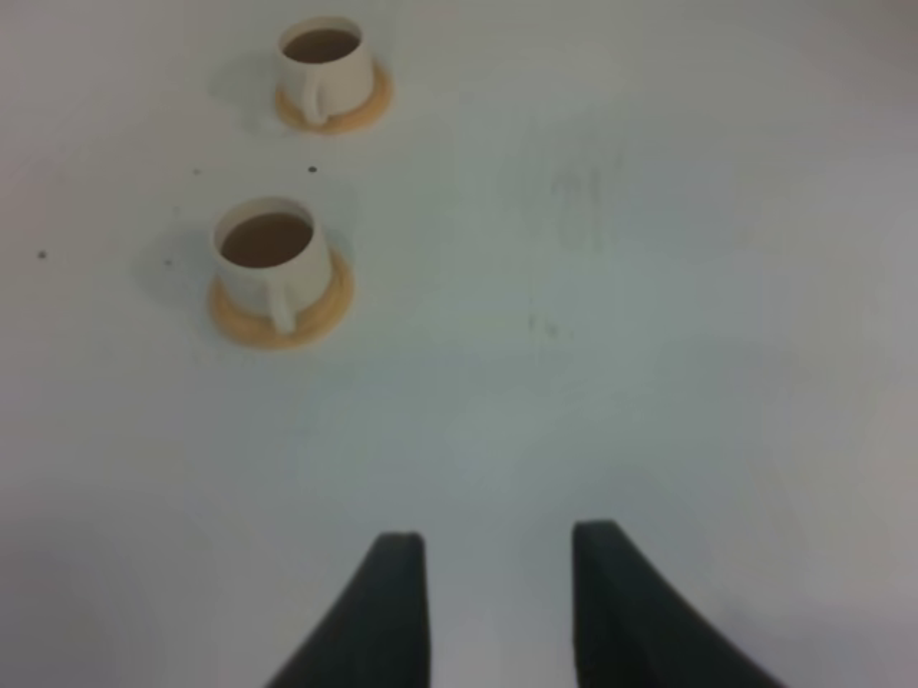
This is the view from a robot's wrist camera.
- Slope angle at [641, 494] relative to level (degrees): 0
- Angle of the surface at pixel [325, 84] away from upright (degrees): 5
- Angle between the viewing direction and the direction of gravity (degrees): 38
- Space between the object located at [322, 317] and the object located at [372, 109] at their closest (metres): 0.120
